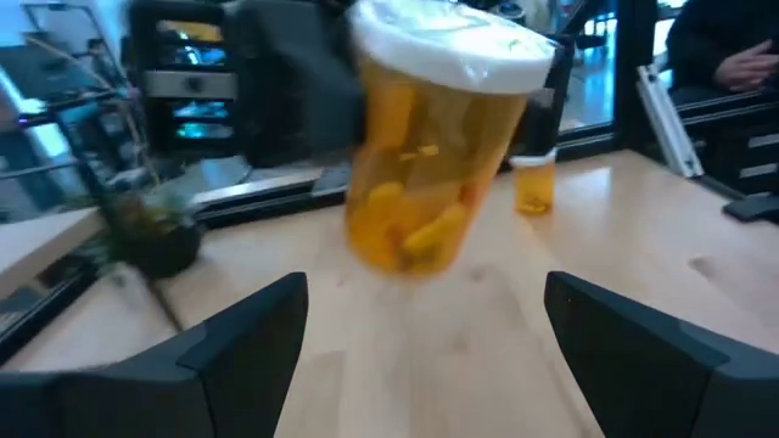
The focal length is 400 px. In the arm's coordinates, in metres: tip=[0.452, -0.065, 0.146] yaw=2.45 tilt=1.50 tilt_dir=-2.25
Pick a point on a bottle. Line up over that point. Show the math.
Bottle: at (425, 158)
Spot straight below the gripper: below the picture
Gap right in the picture ≈ 0.007 m
Gap up in the picture ≈ 0.011 m
Picture right, in the arm's axes = (cos(yaw), sin(yaw)) = (cos(2.45), sin(2.45)) = (-0.770, 0.638)
Picture up, in the arm's axes = (-sin(yaw), cos(yaw)) = (-0.638, -0.770)
Move = gap right × picture right + gap up × picture up = 0.007 × (-0.770, 0.638) + 0.011 × (-0.638, -0.770) = (-0.012, -0.004) m
Target = tip + move = (0.452, -0.065) + (-0.012, -0.004) = (0.440, -0.069) m
Length of the move = √((-0.012)² + (-0.004)²) = 0.013 m
Lined up already (within 0.02 m)? 0.013 < 0.02, so yes
